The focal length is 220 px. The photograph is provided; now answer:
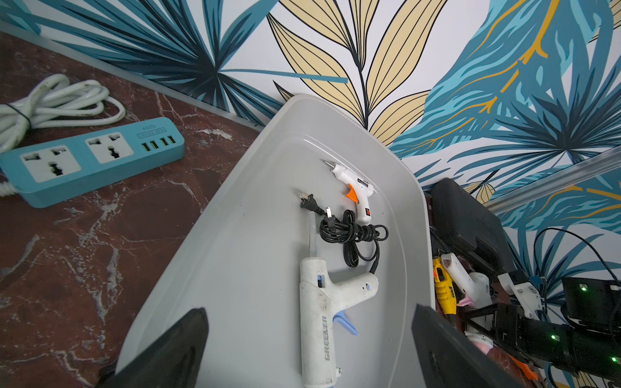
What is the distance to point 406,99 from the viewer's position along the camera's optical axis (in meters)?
0.420

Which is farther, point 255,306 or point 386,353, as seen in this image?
point 386,353

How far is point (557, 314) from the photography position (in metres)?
0.565

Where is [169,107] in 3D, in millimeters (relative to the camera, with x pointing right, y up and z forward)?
(-226, 128, 349)

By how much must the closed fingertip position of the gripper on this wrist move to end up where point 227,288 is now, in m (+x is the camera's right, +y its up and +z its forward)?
(-0.104, -0.063, 0.179)

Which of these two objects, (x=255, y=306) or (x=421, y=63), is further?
(x=421, y=63)

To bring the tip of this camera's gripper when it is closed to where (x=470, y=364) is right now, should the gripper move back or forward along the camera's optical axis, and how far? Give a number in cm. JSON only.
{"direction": "back", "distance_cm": 3.1}

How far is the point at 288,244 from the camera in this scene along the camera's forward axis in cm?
34.1

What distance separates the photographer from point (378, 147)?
17.73 inches

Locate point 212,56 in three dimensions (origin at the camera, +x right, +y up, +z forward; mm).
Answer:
(-156, 204, 346)

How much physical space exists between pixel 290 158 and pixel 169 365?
0.367 m

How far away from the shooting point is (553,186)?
0.618 meters

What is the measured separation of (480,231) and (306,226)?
1.583 ft

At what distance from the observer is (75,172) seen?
22.9 centimetres

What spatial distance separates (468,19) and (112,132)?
50.3 cm

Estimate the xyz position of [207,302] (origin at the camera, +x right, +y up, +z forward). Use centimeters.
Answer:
(-12.2, -12.1, 25.8)

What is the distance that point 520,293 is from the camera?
411 millimetres

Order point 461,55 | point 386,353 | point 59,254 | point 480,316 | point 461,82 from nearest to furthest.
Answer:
point 59,254, point 386,353, point 461,55, point 461,82, point 480,316

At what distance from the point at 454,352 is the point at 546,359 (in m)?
0.470

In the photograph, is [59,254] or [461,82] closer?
[59,254]

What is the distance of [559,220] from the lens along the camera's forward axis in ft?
1.978

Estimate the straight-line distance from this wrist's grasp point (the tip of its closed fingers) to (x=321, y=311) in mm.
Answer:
205

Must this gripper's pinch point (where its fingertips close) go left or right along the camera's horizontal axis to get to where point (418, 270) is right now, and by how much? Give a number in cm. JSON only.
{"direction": "right", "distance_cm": 18.0}

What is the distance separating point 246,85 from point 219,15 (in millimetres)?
99

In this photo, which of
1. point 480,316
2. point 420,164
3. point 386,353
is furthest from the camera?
point 420,164

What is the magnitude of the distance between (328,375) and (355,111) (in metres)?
0.402

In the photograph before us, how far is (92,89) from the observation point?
0.899 feet
